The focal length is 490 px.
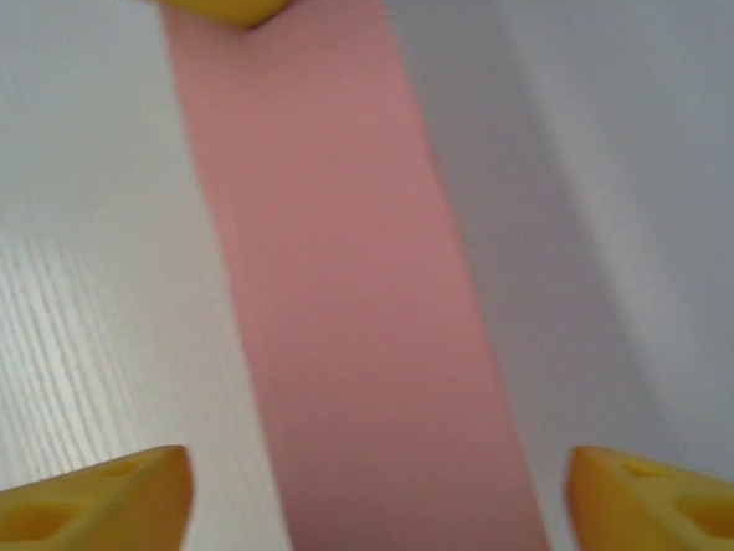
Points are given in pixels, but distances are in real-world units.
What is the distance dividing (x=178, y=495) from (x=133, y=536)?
0.015 m

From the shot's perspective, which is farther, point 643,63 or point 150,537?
point 643,63

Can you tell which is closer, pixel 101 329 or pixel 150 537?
pixel 150 537

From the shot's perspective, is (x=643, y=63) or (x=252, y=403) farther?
(x=643, y=63)

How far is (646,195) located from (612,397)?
82mm

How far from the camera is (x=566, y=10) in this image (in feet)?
0.672

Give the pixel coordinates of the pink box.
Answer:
[353, 294]

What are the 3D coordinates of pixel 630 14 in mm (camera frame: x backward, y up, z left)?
(-206, 113, -114)

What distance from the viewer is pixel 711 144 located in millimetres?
197

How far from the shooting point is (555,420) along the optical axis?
0.175 metres

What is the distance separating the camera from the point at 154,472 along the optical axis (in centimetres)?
8.0

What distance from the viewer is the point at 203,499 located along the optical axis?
0.546 feet

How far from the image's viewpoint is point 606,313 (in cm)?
18.3

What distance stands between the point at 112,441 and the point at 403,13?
0.652ft

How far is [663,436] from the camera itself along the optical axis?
17.6cm

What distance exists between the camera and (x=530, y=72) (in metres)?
0.199

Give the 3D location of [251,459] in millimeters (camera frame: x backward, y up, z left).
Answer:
(-169, -65, 40)

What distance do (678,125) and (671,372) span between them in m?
0.102
